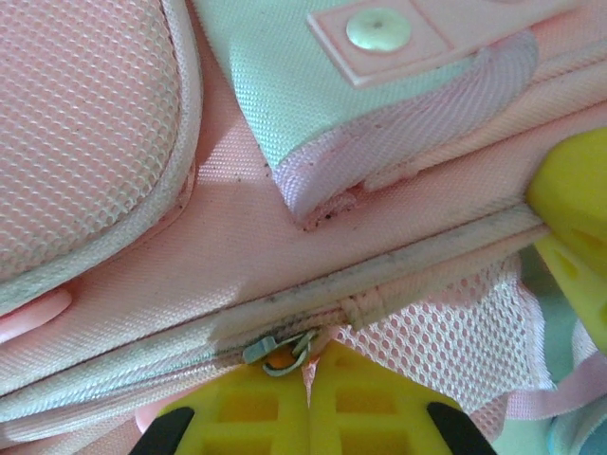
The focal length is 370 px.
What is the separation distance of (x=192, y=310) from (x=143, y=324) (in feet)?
0.035

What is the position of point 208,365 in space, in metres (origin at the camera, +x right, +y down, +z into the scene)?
(-0.020, 0.029, 0.078)

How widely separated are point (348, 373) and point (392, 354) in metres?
0.030

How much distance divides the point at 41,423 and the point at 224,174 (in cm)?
7.1

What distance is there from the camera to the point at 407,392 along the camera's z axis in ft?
0.221

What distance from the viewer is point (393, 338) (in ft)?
0.325

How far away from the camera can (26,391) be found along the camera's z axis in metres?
0.080

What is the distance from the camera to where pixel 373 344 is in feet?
0.323

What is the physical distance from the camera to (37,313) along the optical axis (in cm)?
7.7

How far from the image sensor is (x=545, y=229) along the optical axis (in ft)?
0.241

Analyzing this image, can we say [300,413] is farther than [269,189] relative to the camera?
No

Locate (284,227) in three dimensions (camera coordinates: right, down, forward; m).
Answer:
(-0.004, 0.000, 0.080)

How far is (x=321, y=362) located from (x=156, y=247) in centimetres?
4.5

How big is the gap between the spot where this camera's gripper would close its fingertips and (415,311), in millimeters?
32

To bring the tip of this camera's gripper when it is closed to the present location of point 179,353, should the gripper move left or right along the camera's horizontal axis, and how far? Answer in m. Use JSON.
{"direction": "left", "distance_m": 0.027}

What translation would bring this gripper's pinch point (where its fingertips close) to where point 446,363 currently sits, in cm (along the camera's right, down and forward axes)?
(3.8, 0.3, 0.9)

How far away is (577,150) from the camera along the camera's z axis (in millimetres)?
68

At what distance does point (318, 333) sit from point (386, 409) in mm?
20

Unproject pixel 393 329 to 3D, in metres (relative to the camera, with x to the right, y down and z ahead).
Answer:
(0.024, 0.027, 0.099)

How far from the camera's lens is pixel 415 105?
6.9 cm

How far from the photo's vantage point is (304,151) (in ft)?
0.229

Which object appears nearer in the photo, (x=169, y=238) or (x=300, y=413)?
(x=300, y=413)

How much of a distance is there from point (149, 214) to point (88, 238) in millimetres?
14
